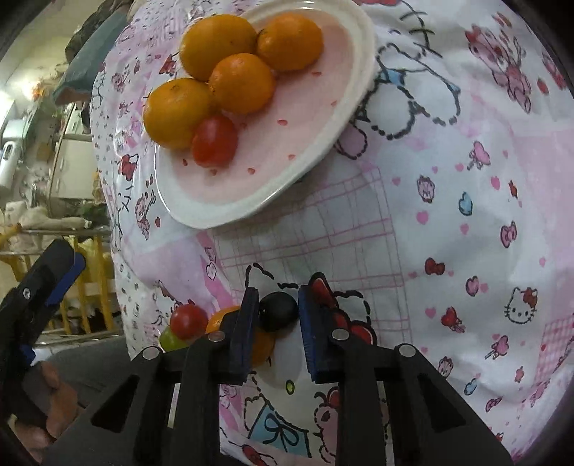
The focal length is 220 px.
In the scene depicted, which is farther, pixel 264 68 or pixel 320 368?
pixel 264 68

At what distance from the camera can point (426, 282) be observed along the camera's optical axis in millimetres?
73

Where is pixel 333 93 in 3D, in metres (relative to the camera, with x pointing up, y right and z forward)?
(0.077, 0.029, 0.096)

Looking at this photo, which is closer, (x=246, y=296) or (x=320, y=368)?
(x=320, y=368)

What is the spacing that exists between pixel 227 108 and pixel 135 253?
193 millimetres

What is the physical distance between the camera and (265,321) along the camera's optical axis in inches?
4.58

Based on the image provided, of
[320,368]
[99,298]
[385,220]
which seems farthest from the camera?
[99,298]

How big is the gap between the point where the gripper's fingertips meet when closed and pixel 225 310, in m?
0.04

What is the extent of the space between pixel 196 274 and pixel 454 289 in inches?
6.77

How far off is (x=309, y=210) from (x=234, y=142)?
0.07m

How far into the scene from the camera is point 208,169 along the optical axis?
6.26 inches

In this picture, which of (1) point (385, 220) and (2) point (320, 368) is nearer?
(2) point (320, 368)

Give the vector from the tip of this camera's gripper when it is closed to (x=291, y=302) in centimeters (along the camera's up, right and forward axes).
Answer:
(0.2, 0.6, -1.3)

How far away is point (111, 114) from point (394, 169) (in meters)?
0.50

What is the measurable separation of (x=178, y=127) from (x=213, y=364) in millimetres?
149

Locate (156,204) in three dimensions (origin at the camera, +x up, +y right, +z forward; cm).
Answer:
(3.5, -12.1, 19.5)

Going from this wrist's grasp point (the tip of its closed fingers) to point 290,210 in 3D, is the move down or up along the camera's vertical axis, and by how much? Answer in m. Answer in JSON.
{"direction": "up", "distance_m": 0.051}

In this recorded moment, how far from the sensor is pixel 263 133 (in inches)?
5.16

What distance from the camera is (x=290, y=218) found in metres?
0.11

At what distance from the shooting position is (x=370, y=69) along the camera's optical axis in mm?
64

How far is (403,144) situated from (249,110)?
0.312 feet

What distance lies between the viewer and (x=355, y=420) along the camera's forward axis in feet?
0.13

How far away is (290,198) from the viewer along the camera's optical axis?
0.367 feet

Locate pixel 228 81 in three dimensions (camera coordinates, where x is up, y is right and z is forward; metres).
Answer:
(0.095, -0.030, 0.106)

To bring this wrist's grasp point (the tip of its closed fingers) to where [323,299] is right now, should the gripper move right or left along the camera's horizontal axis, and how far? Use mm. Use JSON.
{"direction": "right", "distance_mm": 21}

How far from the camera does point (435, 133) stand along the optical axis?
66 millimetres

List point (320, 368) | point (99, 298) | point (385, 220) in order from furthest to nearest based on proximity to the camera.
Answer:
point (99, 298) > point (385, 220) > point (320, 368)
